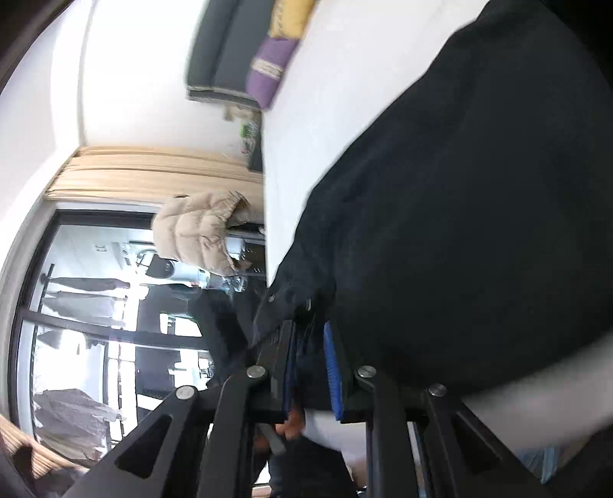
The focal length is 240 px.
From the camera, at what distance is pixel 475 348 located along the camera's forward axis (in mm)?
105

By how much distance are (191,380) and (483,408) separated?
2.84m

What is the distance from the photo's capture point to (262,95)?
0.94 m

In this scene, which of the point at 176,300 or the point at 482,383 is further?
the point at 176,300

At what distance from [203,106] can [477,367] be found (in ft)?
7.52

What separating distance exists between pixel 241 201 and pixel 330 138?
1.30 meters

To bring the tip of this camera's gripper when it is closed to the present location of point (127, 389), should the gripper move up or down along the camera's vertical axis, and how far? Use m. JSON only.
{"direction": "down", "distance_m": 1.528}

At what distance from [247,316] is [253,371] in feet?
5.11

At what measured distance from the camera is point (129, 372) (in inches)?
83.79

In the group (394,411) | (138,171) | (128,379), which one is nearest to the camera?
(394,411)

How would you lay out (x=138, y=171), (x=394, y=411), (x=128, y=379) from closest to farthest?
(x=394, y=411) → (x=138, y=171) → (x=128, y=379)

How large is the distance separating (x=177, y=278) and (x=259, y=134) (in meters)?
1.68

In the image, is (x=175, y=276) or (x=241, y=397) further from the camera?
(x=175, y=276)

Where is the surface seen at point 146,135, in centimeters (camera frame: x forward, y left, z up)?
(161.4, 154.8, 123.6)

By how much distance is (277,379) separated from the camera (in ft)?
0.26

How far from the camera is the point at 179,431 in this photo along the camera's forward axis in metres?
0.05

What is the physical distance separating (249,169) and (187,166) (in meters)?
0.55

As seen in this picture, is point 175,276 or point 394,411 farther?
point 175,276

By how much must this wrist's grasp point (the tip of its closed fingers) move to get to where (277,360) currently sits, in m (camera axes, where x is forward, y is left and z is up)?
(-0.038, 0.014, -0.003)

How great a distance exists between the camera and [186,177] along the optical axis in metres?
1.63

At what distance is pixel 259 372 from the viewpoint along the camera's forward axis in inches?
3.13

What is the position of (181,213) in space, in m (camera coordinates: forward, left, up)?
(1.348, 0.815, 0.334)

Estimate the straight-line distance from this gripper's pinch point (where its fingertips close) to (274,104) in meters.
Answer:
1.19

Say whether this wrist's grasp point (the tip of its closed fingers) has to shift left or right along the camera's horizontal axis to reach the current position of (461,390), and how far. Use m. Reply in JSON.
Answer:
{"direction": "right", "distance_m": 0.092}

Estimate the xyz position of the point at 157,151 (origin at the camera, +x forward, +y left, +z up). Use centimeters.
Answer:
(168.9, 140.0, 105.7)

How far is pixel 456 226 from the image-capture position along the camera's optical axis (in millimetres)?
126

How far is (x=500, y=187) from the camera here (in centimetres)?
9.8
